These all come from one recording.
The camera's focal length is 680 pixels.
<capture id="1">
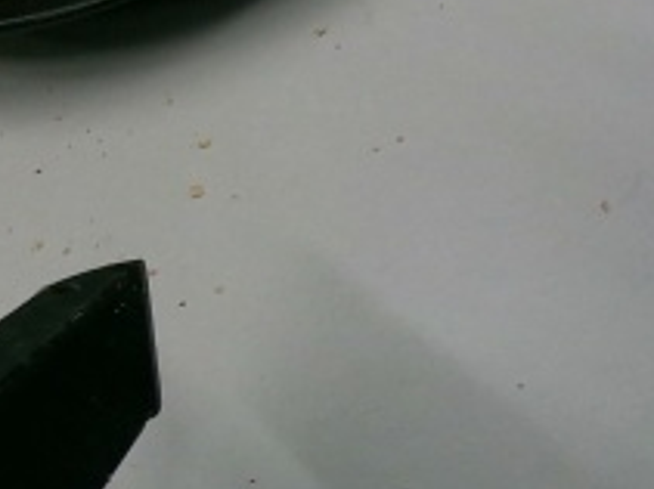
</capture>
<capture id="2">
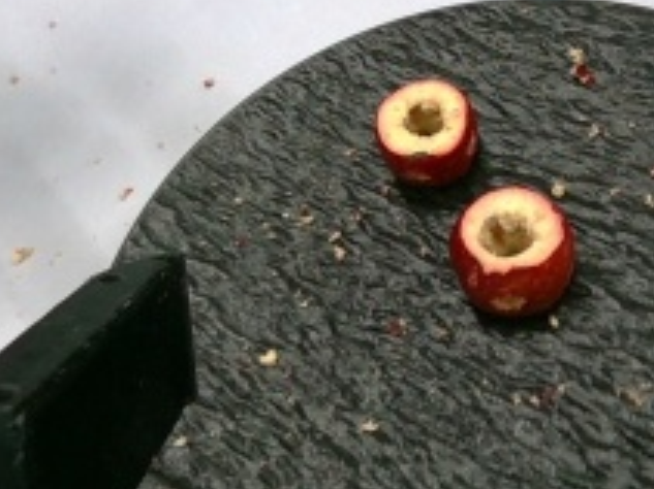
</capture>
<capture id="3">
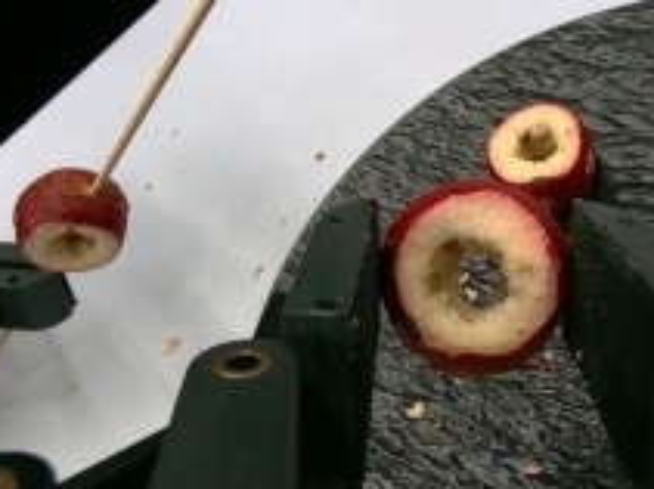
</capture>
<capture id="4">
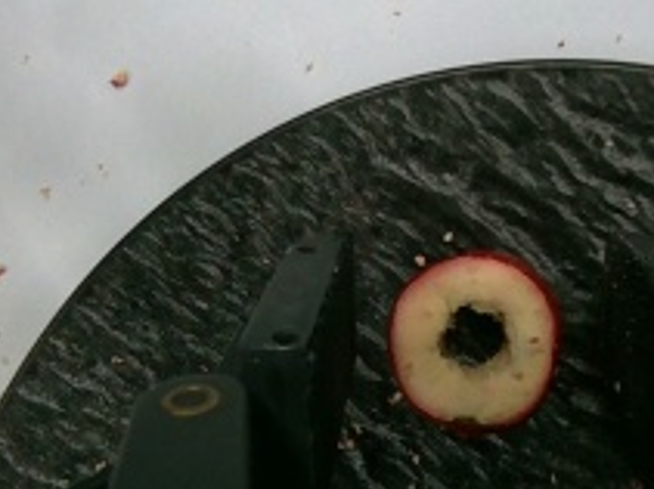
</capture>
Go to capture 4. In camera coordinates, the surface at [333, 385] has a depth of 8.4 cm.
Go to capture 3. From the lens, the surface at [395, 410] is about 17.6 cm away.
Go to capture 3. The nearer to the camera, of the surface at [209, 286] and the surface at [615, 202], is the surface at [615, 202].
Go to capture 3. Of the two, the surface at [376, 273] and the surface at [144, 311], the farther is the surface at [144, 311].
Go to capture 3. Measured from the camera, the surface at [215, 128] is 33.4 cm away.
